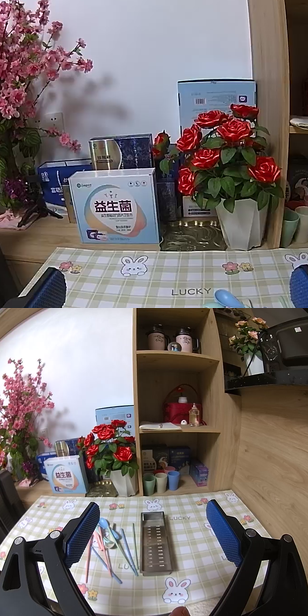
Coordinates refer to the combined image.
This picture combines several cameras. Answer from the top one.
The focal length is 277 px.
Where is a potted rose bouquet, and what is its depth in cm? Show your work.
Pixel: (231, 160)
Edge pixels: (194, 122), (268, 206)
Span in the image = sqrt((268 - 194)^2 + (206 - 122)^2) = 112 px
Actual span: about 28.3 cm
Distance = focal length * actual span / span in the image = 277 * 28.3 / 112 = 70.0 cm
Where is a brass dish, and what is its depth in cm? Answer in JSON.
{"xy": [191, 234], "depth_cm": 93.1}
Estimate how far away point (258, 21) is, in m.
0.73
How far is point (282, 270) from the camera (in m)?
0.66
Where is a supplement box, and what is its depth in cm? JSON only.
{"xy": [117, 207], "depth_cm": 84.6}
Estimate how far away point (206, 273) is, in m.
0.68
